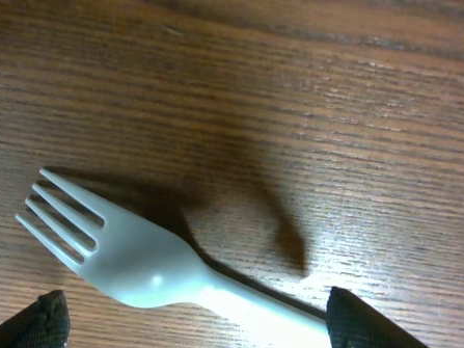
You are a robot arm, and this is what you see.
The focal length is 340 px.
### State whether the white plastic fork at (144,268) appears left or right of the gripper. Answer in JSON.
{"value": "left"}

